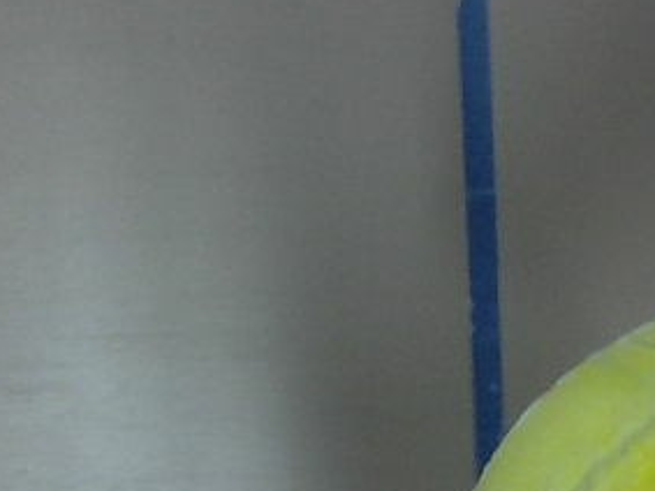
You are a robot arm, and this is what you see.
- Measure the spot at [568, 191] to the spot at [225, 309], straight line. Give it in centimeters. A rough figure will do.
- Around 12 cm.
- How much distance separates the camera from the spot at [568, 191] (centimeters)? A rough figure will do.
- The spot at [568, 191] sits about 34 cm away.
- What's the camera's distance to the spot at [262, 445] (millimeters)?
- Looks like 355 mm.
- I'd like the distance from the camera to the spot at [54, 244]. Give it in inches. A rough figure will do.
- Roughly 14 in from the viewpoint.
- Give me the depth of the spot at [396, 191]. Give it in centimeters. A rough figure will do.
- About 34 cm.
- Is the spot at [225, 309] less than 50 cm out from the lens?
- Yes.
